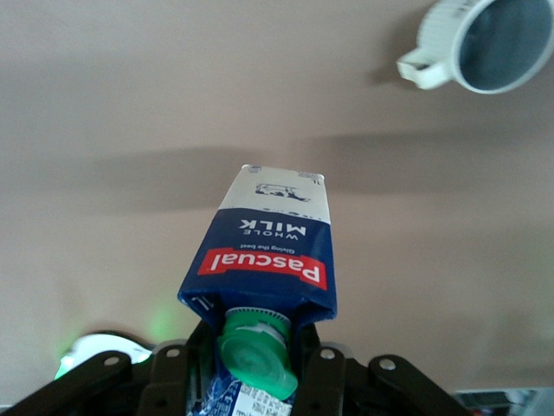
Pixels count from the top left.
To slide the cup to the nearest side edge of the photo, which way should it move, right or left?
right
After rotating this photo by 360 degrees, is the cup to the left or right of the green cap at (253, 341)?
right
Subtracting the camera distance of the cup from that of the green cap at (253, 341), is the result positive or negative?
negative
